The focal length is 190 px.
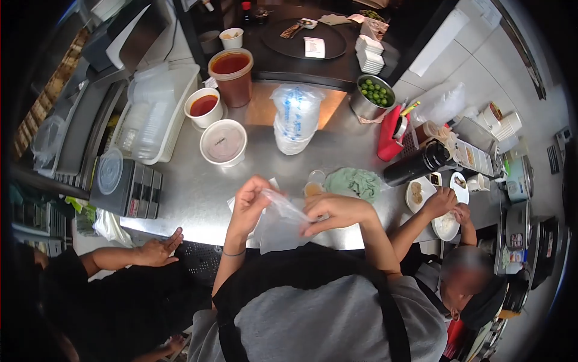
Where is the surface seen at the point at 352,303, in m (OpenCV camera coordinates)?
(0.073, 0.150, 0.190)

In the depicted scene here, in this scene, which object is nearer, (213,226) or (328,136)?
(213,226)

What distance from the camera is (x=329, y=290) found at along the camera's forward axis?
209 mm

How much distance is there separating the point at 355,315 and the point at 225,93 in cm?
65.2

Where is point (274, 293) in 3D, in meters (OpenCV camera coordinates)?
(-0.027, 0.142, 0.211)

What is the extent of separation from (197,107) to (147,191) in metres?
0.336

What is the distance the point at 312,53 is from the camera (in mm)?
622

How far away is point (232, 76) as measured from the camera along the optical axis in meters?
0.423

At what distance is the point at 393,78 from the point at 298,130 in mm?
513

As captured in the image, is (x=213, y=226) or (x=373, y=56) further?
(x=373, y=56)

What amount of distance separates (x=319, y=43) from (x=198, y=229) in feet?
2.820

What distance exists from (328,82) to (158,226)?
2.787 feet

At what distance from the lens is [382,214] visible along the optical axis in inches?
22.87

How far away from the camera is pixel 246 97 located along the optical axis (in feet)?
1.934

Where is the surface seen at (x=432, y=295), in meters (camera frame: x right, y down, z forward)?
(0.488, 0.392, 0.428)

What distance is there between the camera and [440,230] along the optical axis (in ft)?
1.903

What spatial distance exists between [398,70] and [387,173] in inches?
16.33

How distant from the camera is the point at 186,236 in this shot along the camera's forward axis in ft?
1.639

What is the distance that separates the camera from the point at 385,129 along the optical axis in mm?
611

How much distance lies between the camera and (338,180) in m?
0.569
